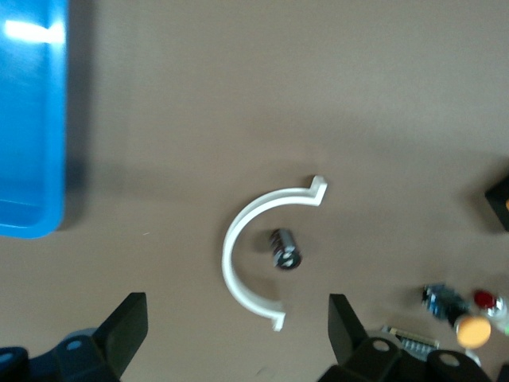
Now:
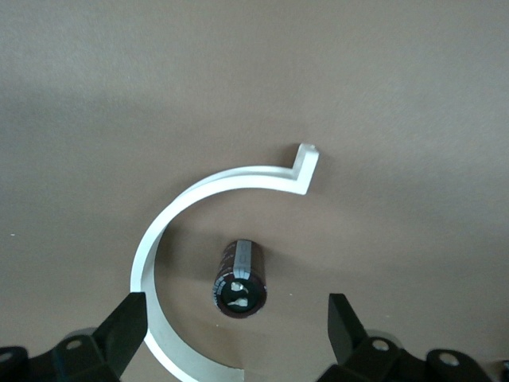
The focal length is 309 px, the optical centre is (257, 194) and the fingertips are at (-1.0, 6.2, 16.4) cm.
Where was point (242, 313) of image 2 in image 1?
[285, 268]
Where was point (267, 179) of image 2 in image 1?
[298, 198]
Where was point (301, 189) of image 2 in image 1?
[317, 202]
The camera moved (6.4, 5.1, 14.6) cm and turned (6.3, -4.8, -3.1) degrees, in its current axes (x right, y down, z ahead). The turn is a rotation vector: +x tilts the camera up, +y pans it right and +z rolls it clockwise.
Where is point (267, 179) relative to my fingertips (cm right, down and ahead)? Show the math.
In image 1: (298, 198)
Lens distortion: small
With the camera's turn undone = (298, 198) rotated by (-6.3, 4.8, 3.1) degrees = (324, 235)
Parallax in x = 324 − 267 = 57 px
Pixels from centre = 324 − 257 = 67 px
Depth = (focal length × move right − pixels from centre × move ahead) / parallax = (309 × 6.4 − 67 × 14.6) / 57 = (1977.6 − 978.2) / 57 = 999.4 / 57 = 17.5 cm
Right of the camera = (x − centre x) × depth / focal length = (267 − 257) × 17.5 / 309 = 0.6 cm
Down from the camera = (y − centre y) × depth / focal length = (179 − 194) × 17.5 / 309 = -0.8 cm
Offset = (right, down, depth) − fingertips = (0.6, -0.8, 17.5) − (-1.0, 6.2, 16.4) = (1.6, -7.0, 1.1) cm
Between the fingers? no
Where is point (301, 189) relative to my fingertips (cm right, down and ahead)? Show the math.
In image 1: (317, 202)
Lens distortion: small
With the camera's turn undone = (317, 202) rotated by (-6.3, 4.8, 3.1) degrees = (344, 241)
Parallax in y = 241 − 189 = 52 px
Pixels from centre = 241 − 194 = 47 px
Depth = (focal length × move down − pixels from centre × move ahead) / parallax = (309 × 5.1 − 47 × 14.6) / 52 = (1575.9 − 686.2) / 52 = 889.7 / 52 = 17.1 cm
Right of the camera = (x − centre x) × depth / focal length = (301 − 257) × 17.1 / 309 = 2.4 cm
Down from the camera = (y − centre y) × depth / focal length = (189 − 194) × 17.1 / 309 = -0.3 cm
Offset = (right, down, depth) − fingertips = (2.4, -0.3, 17.1) − (-1.0, 6.2, 16.4) = (3.4, -6.5, 0.7) cm
Between the fingers? no
